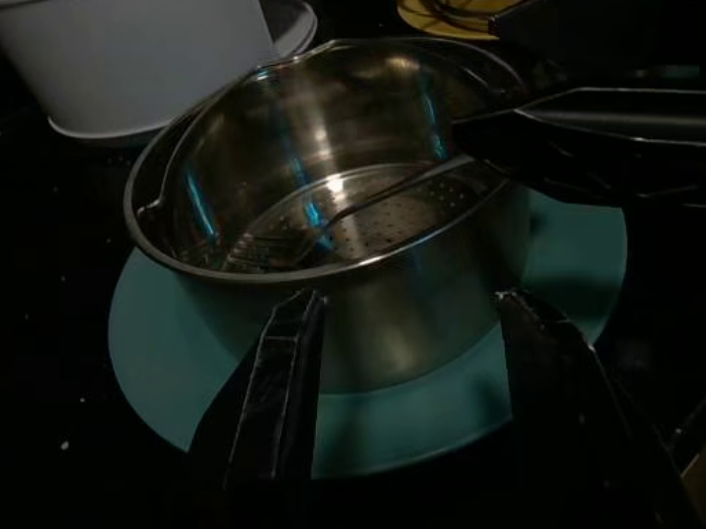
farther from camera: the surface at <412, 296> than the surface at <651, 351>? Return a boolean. false
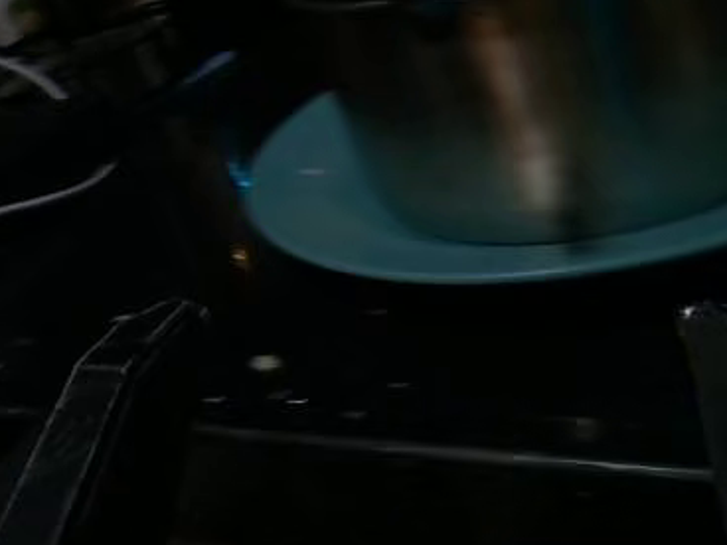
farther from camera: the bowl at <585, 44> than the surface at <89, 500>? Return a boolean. true
